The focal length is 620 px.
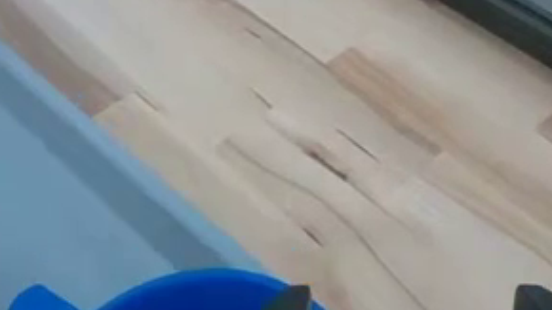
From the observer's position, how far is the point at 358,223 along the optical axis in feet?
0.977

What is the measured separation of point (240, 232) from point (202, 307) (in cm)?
10.8

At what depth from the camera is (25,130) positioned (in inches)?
13.74

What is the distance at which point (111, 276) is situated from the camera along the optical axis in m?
0.288

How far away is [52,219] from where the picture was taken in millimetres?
311

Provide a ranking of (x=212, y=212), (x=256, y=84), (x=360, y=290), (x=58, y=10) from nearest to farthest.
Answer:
(x=360, y=290)
(x=212, y=212)
(x=256, y=84)
(x=58, y=10)

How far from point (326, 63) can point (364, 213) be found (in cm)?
10.9

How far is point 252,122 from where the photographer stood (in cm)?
34.5

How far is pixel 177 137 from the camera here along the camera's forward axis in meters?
0.341

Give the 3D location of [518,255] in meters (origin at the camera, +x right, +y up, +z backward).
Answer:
(0.115, -0.047, -0.279)

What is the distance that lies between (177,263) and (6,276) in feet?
0.249

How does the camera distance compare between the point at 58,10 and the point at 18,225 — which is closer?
the point at 18,225

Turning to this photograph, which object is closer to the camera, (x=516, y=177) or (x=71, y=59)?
(x=516, y=177)

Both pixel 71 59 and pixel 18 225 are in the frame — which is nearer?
pixel 18 225

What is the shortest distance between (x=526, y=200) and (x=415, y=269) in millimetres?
71

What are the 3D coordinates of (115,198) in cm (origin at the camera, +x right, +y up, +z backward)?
(-7.7, -2.2, -31.4)

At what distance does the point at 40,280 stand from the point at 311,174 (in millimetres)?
135

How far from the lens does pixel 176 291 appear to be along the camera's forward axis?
0.187m

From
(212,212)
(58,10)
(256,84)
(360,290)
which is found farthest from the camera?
(58,10)

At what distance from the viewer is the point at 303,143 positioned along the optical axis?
0.333m

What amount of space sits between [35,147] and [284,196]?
134 mm

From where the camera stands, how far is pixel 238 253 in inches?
10.92

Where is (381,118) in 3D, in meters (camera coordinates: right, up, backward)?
(0.059, 0.020, -0.340)
